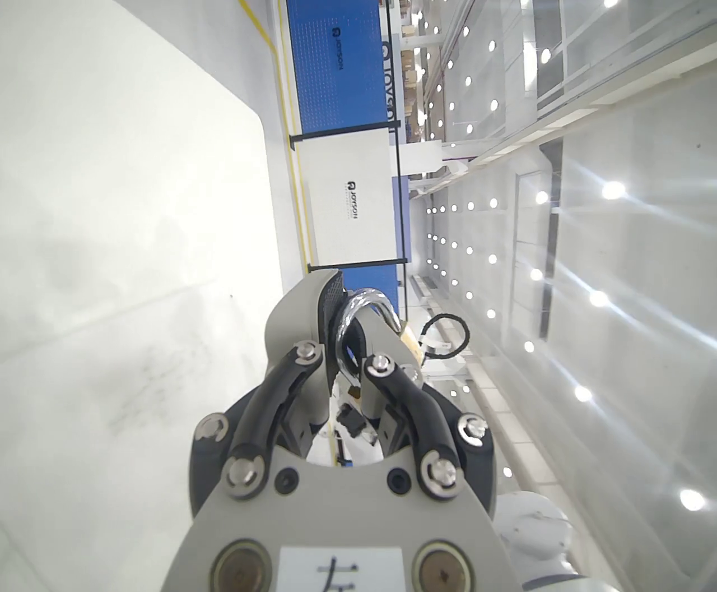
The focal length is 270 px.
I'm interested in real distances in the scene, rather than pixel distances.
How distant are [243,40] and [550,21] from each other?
842.0cm

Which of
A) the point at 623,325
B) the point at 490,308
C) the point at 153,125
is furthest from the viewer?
the point at 490,308

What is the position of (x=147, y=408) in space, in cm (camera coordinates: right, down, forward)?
(-19.6, 10.9, 25.0)

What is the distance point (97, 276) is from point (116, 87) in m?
0.173

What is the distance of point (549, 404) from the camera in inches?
295.22

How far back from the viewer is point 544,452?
24.937 feet

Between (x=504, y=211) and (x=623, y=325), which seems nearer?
(x=623, y=325)

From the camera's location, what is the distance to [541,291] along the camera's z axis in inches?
298.91

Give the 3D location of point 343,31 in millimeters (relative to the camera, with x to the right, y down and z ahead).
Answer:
(-55, -2421, 2327)

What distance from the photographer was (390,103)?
2.556 m

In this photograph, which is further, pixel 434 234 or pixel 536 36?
pixel 434 234

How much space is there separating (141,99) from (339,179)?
9.192 ft

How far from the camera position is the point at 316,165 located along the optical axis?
2.810 metres

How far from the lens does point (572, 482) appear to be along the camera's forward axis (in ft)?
22.253

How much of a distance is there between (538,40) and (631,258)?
5966mm

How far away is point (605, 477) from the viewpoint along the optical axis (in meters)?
5.970

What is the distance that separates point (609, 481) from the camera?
5.851 meters

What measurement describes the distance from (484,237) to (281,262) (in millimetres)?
8912

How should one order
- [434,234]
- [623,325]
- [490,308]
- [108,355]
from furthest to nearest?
[434,234], [490,308], [623,325], [108,355]

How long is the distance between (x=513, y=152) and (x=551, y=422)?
8148 mm

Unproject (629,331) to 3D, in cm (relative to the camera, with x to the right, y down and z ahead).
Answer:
(621.1, 77.6, 553.1)

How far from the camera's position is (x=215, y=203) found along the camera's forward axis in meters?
0.378

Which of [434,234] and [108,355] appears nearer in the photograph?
[108,355]
